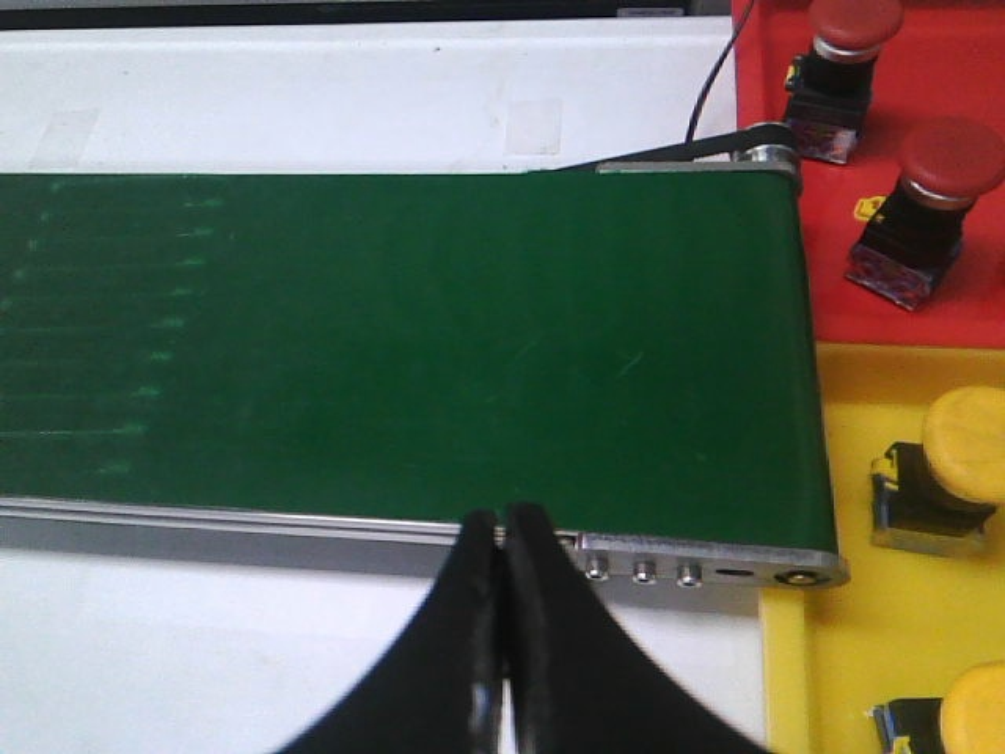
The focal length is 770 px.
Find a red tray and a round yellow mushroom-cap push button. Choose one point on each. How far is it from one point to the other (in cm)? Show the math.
Red tray: pixel (939, 66), depth ≈ 41.4 cm
Round yellow mushroom-cap push button: pixel (964, 423), depth ≈ 23.7 cm
Offset across the image ≈ 19.8 cm
Depth offset = 41.4 - 23.7 = 17.7 cm
Total distance = √(offset across the image² + depth offset²) = √(19.8² + 17.7²) = 26.6 cm
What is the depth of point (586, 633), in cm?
7.9
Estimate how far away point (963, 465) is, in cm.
23.1
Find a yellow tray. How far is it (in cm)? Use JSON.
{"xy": [916, 619], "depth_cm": 28.2}
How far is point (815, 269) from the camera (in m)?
0.36
